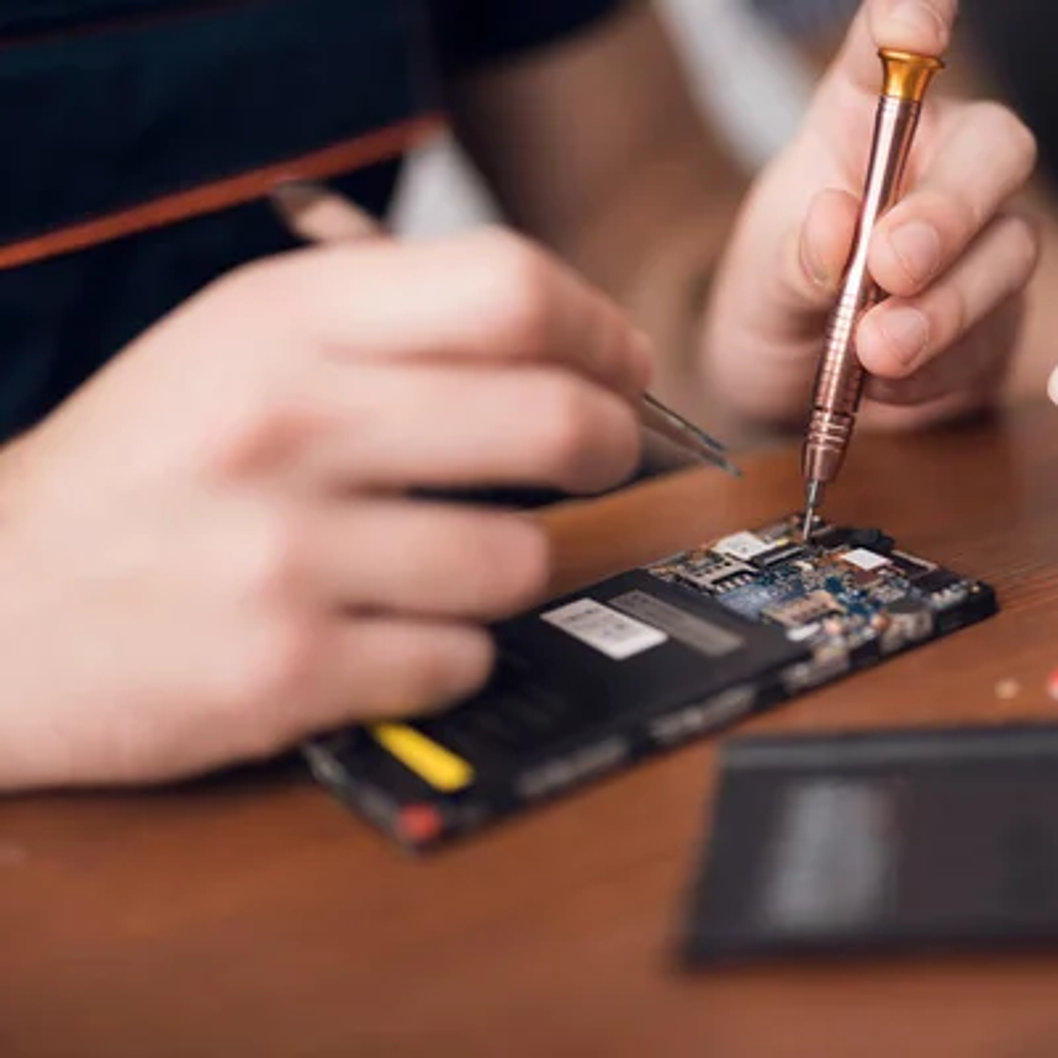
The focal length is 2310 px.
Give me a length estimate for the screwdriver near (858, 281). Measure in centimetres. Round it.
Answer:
11 centimetres.
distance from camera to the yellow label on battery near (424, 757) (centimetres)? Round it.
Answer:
The camera is 40 centimetres from the yellow label on battery near (424, 757).
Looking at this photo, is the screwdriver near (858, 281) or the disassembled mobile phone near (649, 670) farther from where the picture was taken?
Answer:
The screwdriver is the farther one.
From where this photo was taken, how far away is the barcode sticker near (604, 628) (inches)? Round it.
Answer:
17 inches.
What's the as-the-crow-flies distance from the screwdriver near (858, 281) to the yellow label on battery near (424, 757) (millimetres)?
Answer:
It comes to 157 millimetres.
